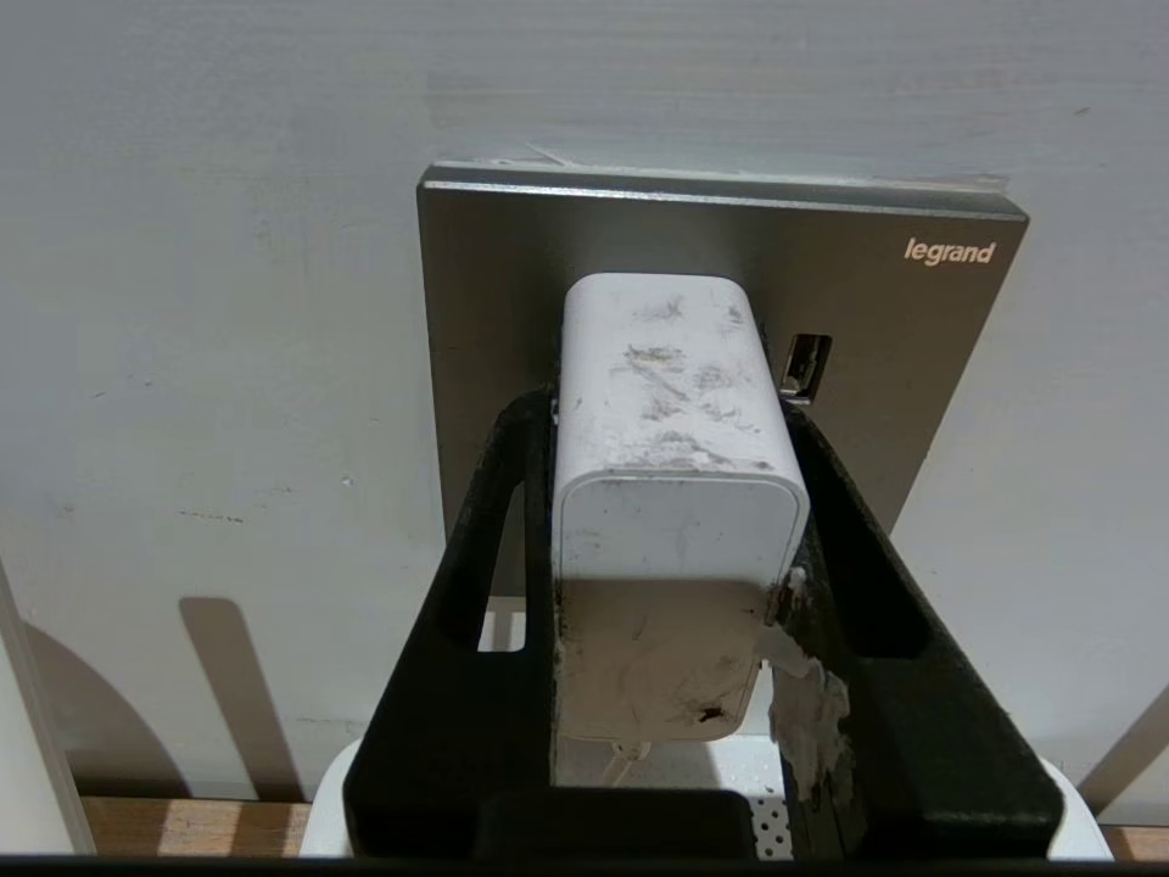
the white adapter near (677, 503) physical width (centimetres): 3.0
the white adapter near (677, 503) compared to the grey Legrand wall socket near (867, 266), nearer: white adapter
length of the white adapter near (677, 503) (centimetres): 7.0
